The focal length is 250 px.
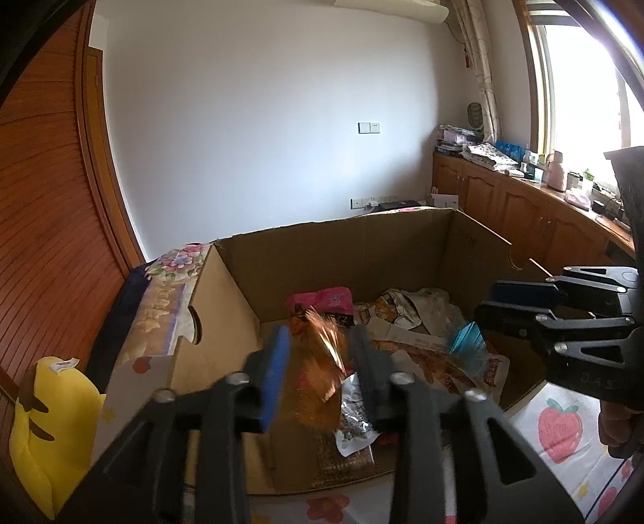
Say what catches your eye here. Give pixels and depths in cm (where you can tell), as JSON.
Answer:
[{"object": "blurred shiny blue packet", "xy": [466, 342], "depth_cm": 20.9}, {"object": "shiny orange-gold packet", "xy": [318, 362]}, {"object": "yellow plush toy", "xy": [48, 423]}, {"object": "open cardboard box", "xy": [322, 258], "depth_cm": 28.1}, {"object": "strawberry-print sheet", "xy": [559, 426]}]

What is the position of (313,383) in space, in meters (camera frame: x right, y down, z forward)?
(-0.003, 0.054, 0.108)

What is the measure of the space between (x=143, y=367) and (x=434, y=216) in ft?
1.395

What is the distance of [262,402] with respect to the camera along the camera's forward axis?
71 millimetres

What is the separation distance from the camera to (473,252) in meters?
0.257

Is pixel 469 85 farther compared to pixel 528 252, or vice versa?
pixel 469 85

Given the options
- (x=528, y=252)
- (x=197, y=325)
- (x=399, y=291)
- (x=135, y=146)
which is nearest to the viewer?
(x=197, y=325)

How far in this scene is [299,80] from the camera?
1321mm

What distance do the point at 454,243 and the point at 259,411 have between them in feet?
1.010

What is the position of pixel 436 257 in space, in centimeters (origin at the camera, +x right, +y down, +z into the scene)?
(15.9, -1.4, 31.2)

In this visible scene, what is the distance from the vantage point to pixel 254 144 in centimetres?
151.4

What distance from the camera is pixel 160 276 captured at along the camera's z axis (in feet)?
2.648

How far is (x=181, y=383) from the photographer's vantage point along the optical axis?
0.377 feet

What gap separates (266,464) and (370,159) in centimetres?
190.2

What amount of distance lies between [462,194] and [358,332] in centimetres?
188.2

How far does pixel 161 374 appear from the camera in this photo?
240 mm

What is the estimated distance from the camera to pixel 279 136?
152.0cm
